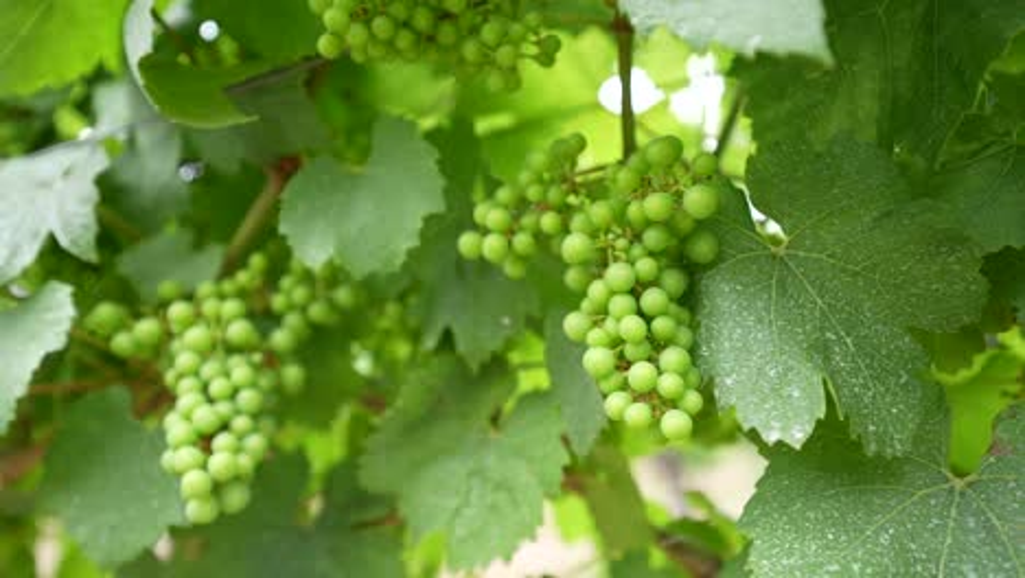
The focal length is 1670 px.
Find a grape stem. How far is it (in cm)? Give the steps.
Position in the image: (625, 82)
Endpoints: (620, 12), (629, 154)
Apparent size = √((629 - 620)² + (154 - 12)²) = 142 px
True size ≈ 5.9 cm
Distance = focal length × true size / apparent size = 1670 × 5.9 / 142 = 69.4 cm
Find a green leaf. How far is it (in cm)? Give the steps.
Position in the image: (831, 296)
Endpoints: (798, 445), (861, 145)
Apparent size = √((861 - 798)² + (445 - 145)²) = 307 px
True size ≈ 11.0 cm
Distance = focal length × true size / apparent size = 1670 × 11.0 / 307 = 59.8 cm
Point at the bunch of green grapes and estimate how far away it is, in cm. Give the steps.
Position in the image: (629, 274)
Endpoints: (581, 141), (669, 438)
Apparent size = √((669 - 581)² + (438 - 141)²) = 310 px
True size ≈ 11.2 cm
Distance = focal length × true size / apparent size = 1670 × 11.2 / 310 = 60.3 cm
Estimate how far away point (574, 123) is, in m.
0.879
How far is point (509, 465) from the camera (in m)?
0.758
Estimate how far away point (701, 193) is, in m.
0.595
